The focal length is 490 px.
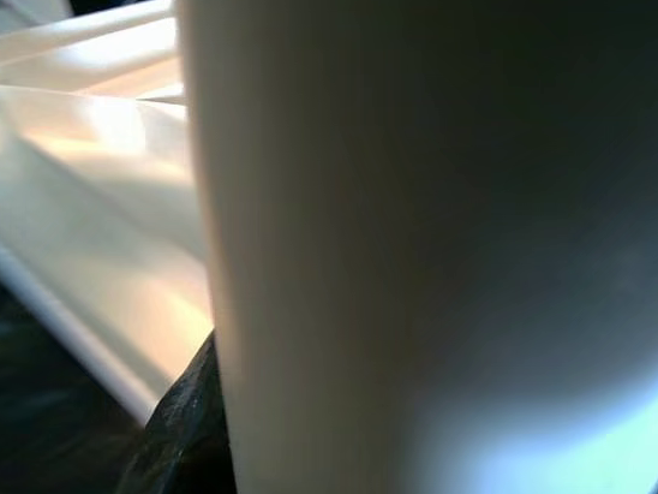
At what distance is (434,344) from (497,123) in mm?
24

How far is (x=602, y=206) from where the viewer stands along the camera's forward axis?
1.84 inches

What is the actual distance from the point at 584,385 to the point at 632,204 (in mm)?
21

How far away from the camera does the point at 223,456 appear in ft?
0.20

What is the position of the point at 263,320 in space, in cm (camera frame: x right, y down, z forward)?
(-0.8, 0.9, 5.8)

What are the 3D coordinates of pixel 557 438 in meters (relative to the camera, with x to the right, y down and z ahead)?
(0.027, 0.023, 0.057)

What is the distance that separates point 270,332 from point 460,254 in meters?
0.02

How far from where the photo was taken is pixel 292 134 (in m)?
0.05

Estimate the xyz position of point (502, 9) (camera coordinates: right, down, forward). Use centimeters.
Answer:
(1.5, -2.0, 4.1)

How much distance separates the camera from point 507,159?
1.78 inches

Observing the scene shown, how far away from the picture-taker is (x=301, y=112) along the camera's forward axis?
1.86 inches

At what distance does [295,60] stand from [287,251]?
0.02 m

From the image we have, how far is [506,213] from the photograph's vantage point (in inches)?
1.85

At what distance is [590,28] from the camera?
41 mm

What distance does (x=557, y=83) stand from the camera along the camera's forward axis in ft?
0.14

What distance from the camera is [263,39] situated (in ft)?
0.15
